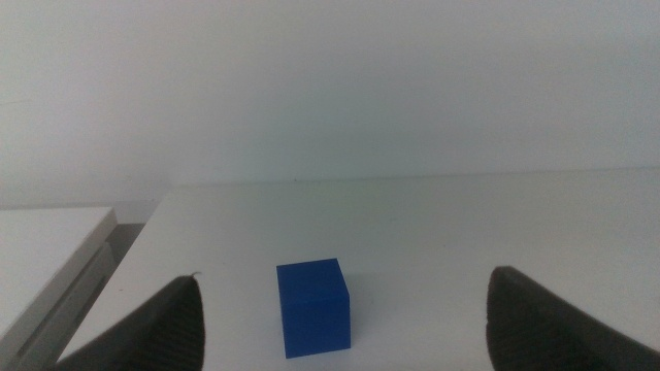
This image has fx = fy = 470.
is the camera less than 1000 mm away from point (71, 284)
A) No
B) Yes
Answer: B
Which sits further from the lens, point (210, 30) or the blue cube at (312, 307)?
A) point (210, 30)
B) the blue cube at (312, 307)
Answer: A
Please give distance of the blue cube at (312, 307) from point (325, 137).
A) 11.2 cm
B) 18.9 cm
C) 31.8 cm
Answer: C
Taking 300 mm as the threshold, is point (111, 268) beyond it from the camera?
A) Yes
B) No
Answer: A
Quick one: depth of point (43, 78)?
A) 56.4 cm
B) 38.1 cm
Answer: A
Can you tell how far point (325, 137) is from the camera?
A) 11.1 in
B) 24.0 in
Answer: B
